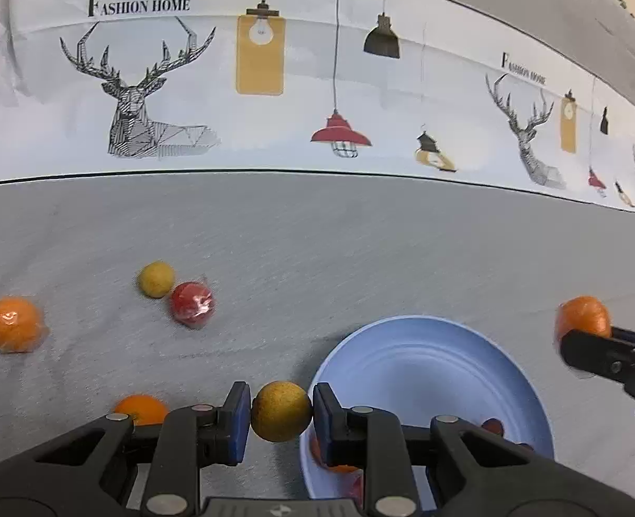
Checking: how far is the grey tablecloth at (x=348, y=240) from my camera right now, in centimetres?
36.5 cm
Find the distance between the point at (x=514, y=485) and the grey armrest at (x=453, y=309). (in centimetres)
This photo doesn't show any grey armrest.
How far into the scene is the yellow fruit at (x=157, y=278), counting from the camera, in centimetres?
26.5 cm
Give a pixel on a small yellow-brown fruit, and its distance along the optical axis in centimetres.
(x=281, y=411), 13.4 cm
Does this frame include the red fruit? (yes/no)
Yes
